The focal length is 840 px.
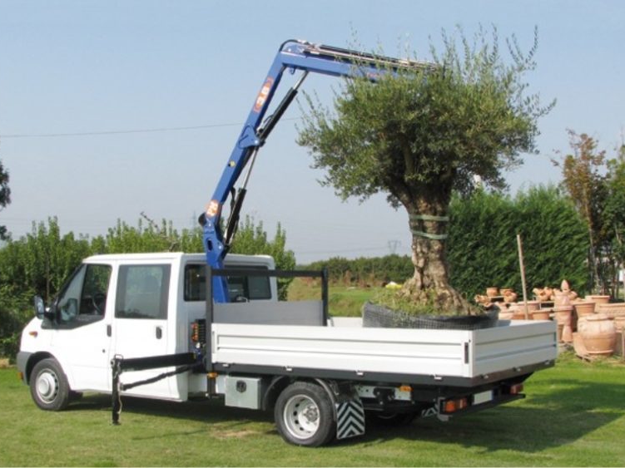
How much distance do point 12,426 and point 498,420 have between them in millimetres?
5705

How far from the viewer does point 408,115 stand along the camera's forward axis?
9307 mm

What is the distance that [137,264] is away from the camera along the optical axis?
396 inches

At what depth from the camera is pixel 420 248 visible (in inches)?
376

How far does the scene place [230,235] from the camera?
12063 millimetres

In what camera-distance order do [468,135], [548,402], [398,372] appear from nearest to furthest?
[398,372], [468,135], [548,402]

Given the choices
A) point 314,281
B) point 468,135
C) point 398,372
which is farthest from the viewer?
point 314,281

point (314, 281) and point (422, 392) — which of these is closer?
point (422, 392)

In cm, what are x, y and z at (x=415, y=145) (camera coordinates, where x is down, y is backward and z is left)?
(-99, -947, -115)

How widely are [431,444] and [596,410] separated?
3147 mm

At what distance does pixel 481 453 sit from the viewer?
816cm

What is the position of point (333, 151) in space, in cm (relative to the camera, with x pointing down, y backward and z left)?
(-99, -1016, -25)

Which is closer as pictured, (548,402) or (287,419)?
(287,419)

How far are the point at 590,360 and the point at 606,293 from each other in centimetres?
950

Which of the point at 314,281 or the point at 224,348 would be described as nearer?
the point at 224,348

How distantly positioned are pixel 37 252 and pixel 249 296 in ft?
39.0

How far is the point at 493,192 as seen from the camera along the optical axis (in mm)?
10482

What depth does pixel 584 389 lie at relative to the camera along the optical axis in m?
12.6

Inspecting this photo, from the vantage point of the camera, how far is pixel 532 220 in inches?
945

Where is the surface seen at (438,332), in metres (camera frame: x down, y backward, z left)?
(0.88, -7.50, -1.12)

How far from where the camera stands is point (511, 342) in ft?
27.0

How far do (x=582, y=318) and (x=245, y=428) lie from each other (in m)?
9.33

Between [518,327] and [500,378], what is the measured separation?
63 cm
